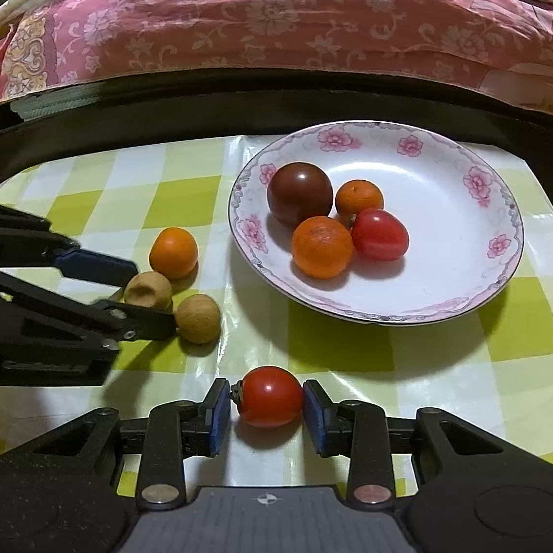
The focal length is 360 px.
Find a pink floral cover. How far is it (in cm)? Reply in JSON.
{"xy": [116, 17], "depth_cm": 23.6}
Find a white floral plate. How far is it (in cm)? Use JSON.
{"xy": [457, 210], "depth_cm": 21.8}
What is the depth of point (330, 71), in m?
0.259
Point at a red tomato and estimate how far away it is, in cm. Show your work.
Location: (379, 237)
Edges: (353, 224), (408, 247)
Size in pixels = √((408 − 353)² + (247 − 224)²) = 60 px
Actual size ≈ 3.3 cm
Distance from the camera = focal length × actual size ÷ size in pixels = 360 × 3.3 ÷ 60 = 19.8 cm
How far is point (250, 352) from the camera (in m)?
0.190
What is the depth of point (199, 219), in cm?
25.6
